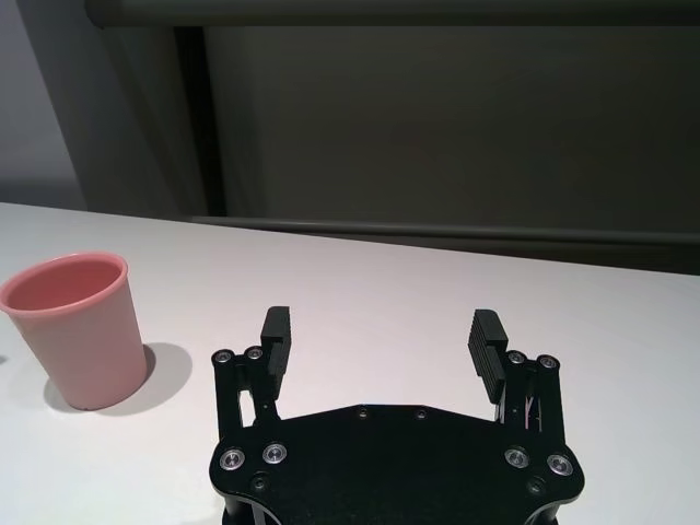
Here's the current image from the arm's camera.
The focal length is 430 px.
**Question:** I'd like the distance from the camera to the whole cup at column 76, row 329. A rough figure will do.
**Answer:** Maybe 24 centimeters.

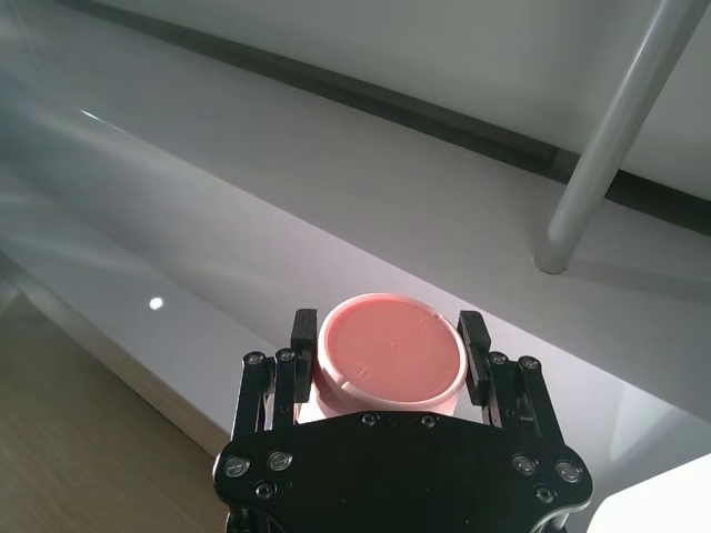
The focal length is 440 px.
**Question:** I'd like the distance from the camera to the cup at column 390, row 361. A rough figure will do.
**Answer:** Maybe 15 centimeters.

